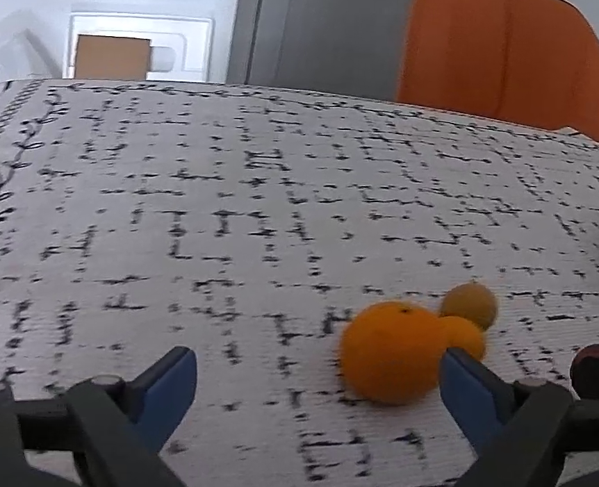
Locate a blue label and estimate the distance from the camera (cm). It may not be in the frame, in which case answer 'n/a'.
n/a
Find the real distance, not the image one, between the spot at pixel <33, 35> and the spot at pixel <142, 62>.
~39.8 centimeters
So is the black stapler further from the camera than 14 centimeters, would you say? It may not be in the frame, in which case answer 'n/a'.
n/a
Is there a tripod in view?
no
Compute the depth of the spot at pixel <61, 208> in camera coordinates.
~25.9 centimeters
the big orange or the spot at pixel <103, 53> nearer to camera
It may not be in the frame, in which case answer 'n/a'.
the big orange
